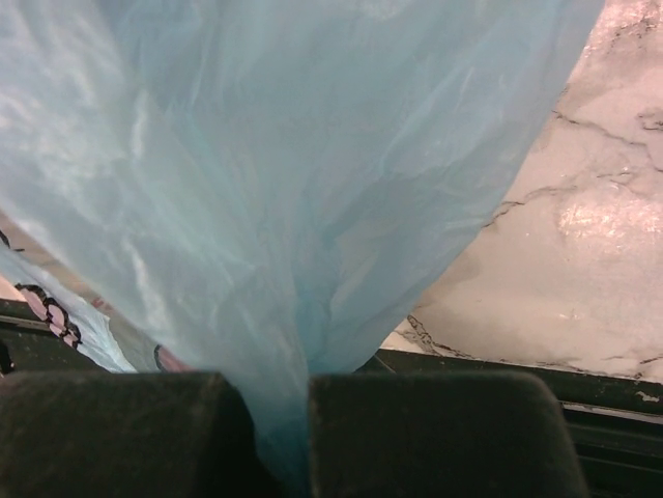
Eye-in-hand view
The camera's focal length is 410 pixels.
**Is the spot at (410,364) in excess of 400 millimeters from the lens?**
no

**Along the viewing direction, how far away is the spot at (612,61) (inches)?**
Looks like 5.9 inches.

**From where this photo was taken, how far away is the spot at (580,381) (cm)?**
About 19.3 centimeters from the camera.

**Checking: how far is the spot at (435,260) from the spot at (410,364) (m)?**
It's about 0.065 meters.

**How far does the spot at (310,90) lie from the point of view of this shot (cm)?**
It's about 17.7 centimeters away.

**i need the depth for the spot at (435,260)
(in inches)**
About 7.5 inches from the camera.

